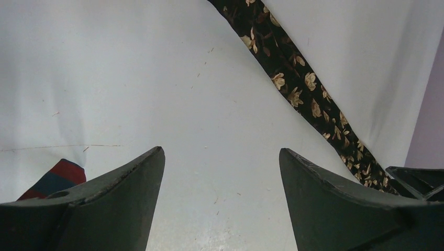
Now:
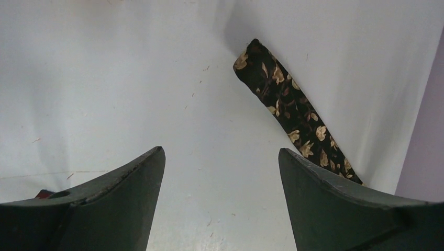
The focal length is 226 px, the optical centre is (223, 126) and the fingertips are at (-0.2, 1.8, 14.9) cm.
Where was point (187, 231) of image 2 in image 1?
[194, 208]
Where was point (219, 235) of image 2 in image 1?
[225, 213]
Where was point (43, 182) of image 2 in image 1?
[62, 153]
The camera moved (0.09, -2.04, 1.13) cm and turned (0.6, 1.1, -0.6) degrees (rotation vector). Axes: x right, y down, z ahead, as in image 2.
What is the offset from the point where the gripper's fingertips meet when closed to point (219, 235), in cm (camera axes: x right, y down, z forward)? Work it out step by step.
In image 1: (225, 213)
Lens distortion: small
Corrected for the turn = (225, 213) rotated by (-0.6, -1.1, 0.6) degrees = (220, 216)
Shift in y = 216 - 235 = -19 px
Pixels from centre = 216 - 126 = 90 px
Depth = (focal length * move down - pixels from centre * move ahead) / shift = (226 * (-2.04) - 90 * 1.13) / (-19) = (-461.04 - 101.7) / (-19) = -562.74 / (-19) = 29.6 cm
Right of the camera = (x - centre x) * depth / focal length = (219 - 223) * 29.6 / 226 = -0.5 cm
Down from the camera = (y - centre y) * depth / focal length = (235 - 126) * 29.6 / 226 = 14.3 cm
From the fingertips = (right, down, depth) - fingertips = (-0.5, 14.3, 29.6) - (-0.2, 1.8, 14.9) = (-0.3, 12.5, 14.7) cm
Would closing now pinch that exact spot? no
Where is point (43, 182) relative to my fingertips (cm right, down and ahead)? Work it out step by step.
In image 1: (62, 153)
Lens distortion: small
Corrected for the turn = (62, 153) rotated by (-0.6, -1.1, 0.6) degrees = (55, 154)
Shift in y = 154 - 182 = -28 px
Pixels from centre = 154 - 126 = 28 px
Depth = (focal length * move down - pixels from centre * move ahead) / shift = (226 * (-2.04) - 28 * 1.13) / (-28) = (-461.04 - 31.64) / (-28) = -492.68 / (-28) = 17.6 cm
Right of the camera ~ -14.3 cm
Down from the camera ~ 4.5 cm
From the fingertips = (right, down, depth) - fingertips = (-14.3, 4.5, 17.6) - (-0.2, 1.8, 14.9) = (-14.1, 2.7, 2.7) cm
Would closing now pinch that exact spot? no
